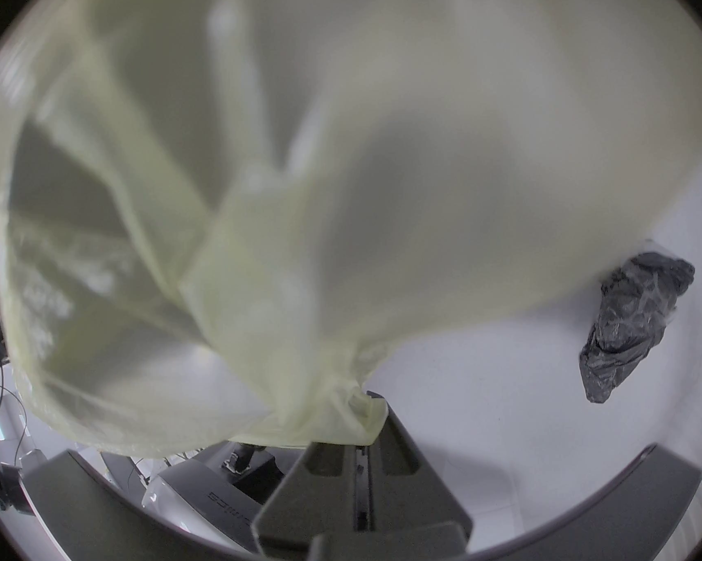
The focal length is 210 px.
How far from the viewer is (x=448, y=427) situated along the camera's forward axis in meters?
0.22

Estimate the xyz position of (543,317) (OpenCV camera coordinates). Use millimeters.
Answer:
(206, 39, 174)

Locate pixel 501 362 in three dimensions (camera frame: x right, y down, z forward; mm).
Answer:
(167, 92, 194)

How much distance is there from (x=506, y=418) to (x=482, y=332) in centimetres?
12.7

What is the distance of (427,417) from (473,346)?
0.367 feet

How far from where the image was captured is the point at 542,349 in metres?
0.18

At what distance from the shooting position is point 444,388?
21.9 centimetres

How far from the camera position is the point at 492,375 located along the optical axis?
7.81 inches

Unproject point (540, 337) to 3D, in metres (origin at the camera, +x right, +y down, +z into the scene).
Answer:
(0.208, 0.062, 0.176)

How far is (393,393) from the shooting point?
24.0cm

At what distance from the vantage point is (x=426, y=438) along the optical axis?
23.2 cm

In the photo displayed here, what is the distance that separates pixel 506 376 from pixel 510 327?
0.06 m

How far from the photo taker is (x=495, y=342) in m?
0.20

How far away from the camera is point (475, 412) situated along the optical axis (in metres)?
0.21

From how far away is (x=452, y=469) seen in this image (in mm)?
222
